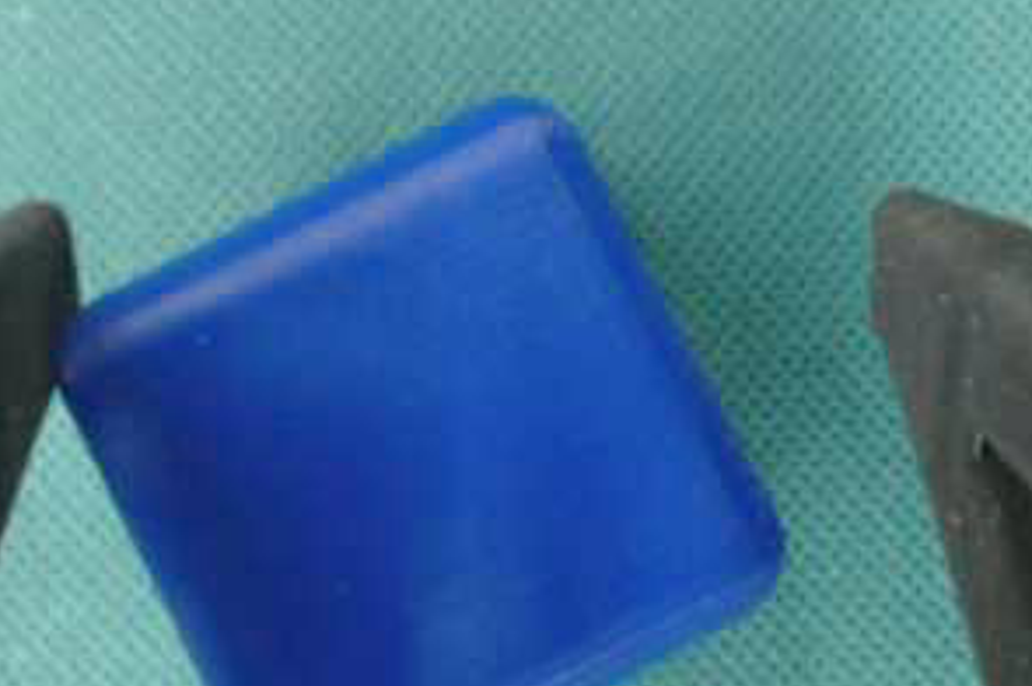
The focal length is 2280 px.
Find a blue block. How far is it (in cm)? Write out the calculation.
Pixel: (407, 432)
Opposite edges: (163, 592), (678, 331)
Apparent size = sqrt((678 - 163)**2 + (592 - 331)**2) = 577 px
True size ~ 3.8 cm
Distance = focal length * true size / apparent size = 2280 * 3.8 / 577 = 15.0 cm
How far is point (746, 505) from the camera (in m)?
0.149
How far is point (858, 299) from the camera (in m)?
0.192
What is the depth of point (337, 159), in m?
0.187
